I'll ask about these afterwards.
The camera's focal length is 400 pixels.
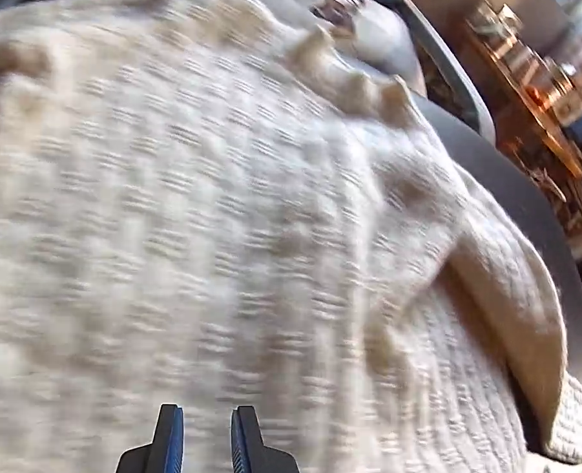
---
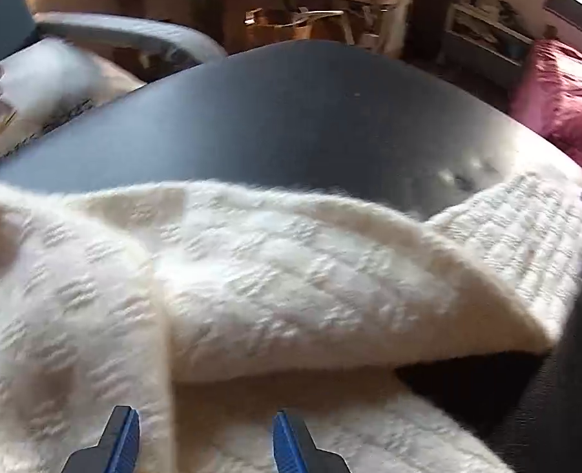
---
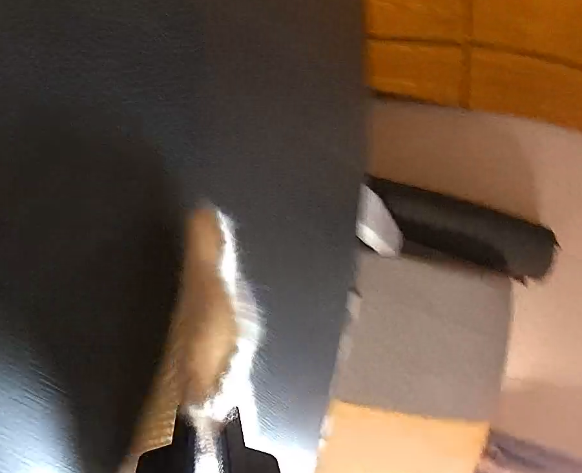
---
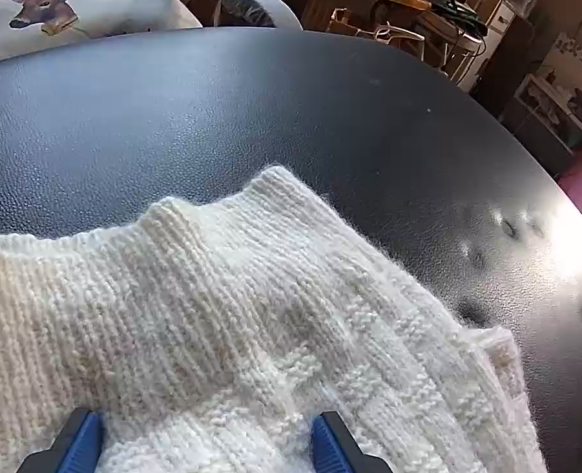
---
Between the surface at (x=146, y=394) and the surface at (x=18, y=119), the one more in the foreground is the surface at (x=146, y=394).
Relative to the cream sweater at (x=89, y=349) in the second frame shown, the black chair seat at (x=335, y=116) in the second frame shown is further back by 243mm.
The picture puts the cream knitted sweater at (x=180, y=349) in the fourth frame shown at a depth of 113mm.
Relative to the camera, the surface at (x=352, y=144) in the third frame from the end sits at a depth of 333mm.
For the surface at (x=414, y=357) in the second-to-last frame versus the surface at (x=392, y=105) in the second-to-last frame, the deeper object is the surface at (x=392, y=105) in the second-to-last frame.
